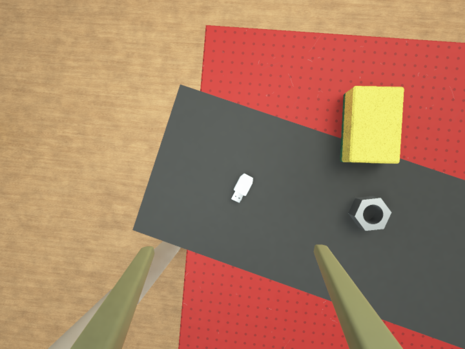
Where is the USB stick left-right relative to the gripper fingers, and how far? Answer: 0.5 inches right.
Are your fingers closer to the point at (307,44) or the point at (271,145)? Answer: The point at (271,145).
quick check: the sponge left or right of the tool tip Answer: Right.
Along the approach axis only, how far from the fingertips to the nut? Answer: 6.9 inches.
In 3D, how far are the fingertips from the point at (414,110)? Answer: 13.2 inches.
